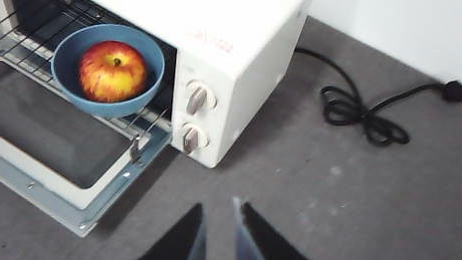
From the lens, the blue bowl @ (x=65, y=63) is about 49.1 centimetres away.
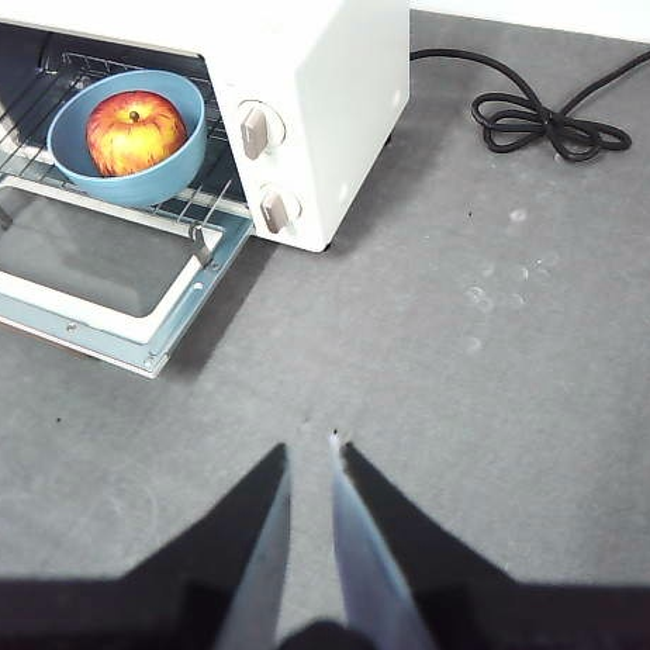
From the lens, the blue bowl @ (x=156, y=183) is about 45.4 centimetres away.
